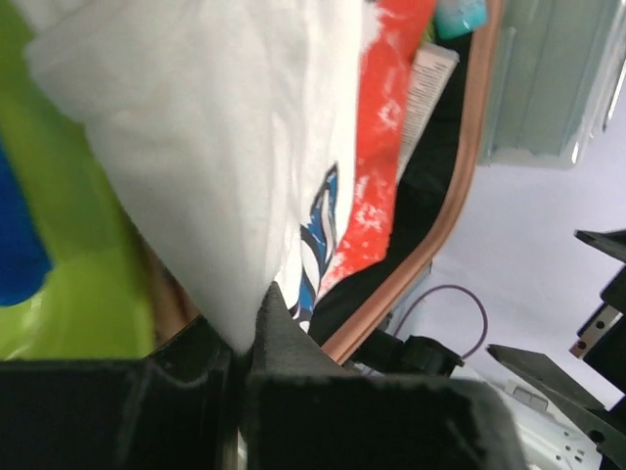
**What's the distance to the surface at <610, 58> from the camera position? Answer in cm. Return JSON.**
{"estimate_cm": 47.1}

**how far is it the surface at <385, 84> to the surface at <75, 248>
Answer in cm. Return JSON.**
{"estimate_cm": 28.4}

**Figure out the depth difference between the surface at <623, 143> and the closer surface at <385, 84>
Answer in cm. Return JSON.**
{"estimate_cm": 27.2}

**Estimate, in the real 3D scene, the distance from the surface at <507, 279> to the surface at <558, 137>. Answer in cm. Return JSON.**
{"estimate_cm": 38.8}

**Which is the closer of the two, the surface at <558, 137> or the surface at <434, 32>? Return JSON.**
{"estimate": "surface at <434, 32>"}

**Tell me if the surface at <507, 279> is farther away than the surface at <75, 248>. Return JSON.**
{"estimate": true}

